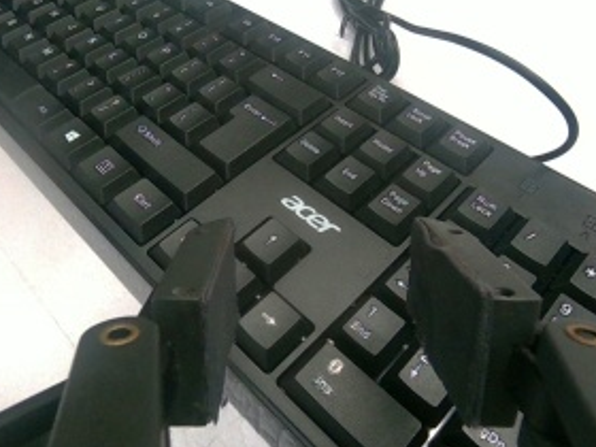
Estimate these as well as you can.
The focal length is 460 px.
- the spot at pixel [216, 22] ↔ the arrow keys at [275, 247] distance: 5.5 in
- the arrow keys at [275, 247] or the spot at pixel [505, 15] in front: the arrow keys at [275, 247]
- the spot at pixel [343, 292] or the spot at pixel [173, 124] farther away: the spot at pixel [173, 124]
